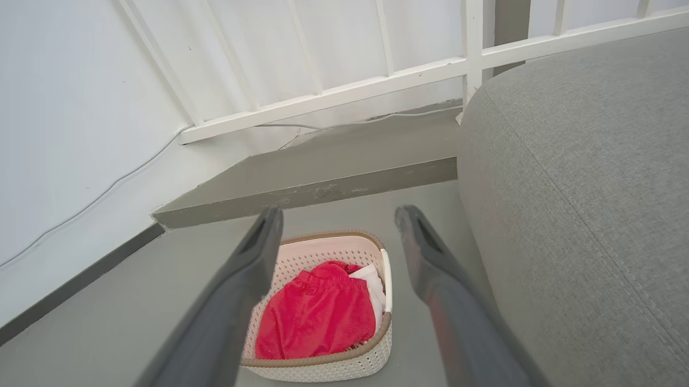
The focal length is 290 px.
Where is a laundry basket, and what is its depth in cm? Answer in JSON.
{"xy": [350, 246], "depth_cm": 54.9}
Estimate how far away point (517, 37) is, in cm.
83.5
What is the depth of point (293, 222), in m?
0.811
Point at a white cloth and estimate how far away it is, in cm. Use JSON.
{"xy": [366, 273], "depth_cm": 54.4}
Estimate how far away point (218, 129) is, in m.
0.873
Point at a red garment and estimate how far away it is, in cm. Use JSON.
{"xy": [318, 319], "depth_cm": 47.6}
